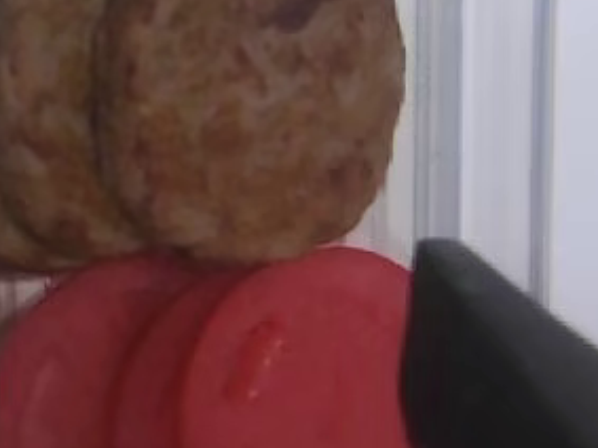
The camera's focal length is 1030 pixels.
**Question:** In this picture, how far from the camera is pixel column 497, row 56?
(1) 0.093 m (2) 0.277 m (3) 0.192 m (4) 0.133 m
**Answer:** 2

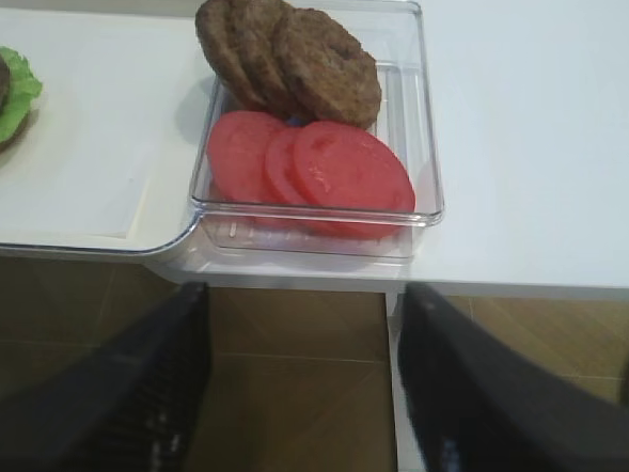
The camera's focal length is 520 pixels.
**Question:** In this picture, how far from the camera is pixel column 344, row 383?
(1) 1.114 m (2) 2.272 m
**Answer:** 1

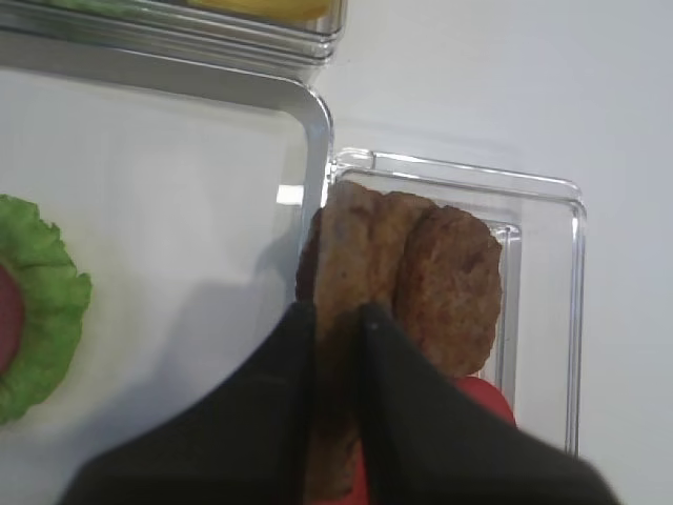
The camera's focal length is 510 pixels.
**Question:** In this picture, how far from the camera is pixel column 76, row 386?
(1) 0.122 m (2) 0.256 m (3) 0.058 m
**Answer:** 2

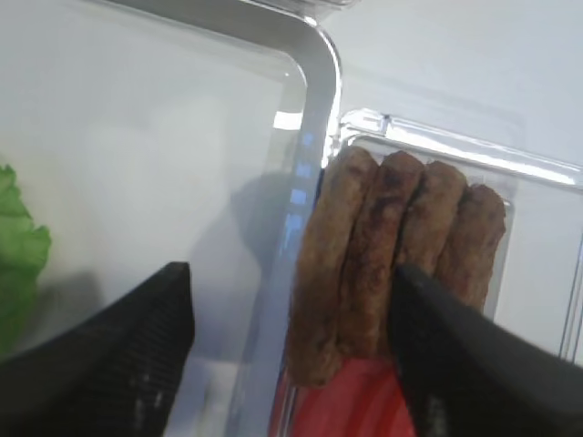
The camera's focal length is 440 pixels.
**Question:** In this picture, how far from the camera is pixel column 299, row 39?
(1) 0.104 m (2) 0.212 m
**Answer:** 2

